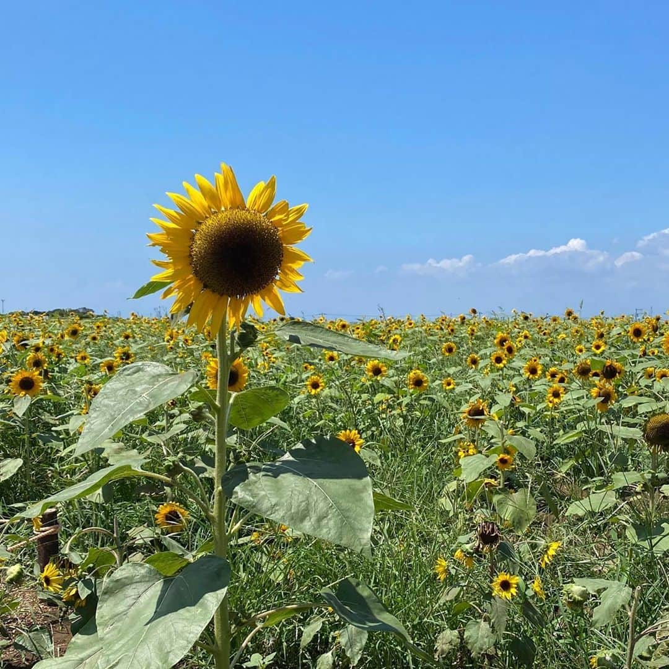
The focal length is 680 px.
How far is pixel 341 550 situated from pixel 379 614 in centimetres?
116

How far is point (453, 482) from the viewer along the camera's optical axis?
3.32m

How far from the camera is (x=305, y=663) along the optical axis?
235 cm

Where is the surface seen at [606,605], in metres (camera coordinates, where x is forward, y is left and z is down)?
(2.01, -0.81, 0.80)

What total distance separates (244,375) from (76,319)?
767 cm

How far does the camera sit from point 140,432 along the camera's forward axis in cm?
416

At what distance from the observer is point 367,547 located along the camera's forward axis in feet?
3.73

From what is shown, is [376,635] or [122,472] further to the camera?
[376,635]

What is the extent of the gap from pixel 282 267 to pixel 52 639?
1.75 meters

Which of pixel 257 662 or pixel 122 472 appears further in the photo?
pixel 257 662

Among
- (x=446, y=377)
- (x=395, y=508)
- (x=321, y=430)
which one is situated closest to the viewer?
(x=395, y=508)

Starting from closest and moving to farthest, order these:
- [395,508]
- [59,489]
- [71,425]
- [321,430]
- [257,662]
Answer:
[395,508] < [257,662] < [71,425] < [59,489] < [321,430]

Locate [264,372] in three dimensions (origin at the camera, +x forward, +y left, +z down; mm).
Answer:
(5445, 560, 306)

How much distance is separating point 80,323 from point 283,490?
8.39 meters

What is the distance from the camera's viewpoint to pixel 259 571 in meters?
2.68

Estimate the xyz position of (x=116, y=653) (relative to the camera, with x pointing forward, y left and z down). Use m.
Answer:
(1.19, 0.38, 0.56)

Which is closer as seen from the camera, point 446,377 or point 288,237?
point 288,237

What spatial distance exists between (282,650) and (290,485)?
139 cm

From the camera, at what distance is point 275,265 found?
1.71 metres

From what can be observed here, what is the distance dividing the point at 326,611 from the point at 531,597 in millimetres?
749

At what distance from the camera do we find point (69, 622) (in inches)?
101

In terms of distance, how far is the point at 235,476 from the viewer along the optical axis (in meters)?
1.34

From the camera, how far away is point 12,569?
7.68 ft
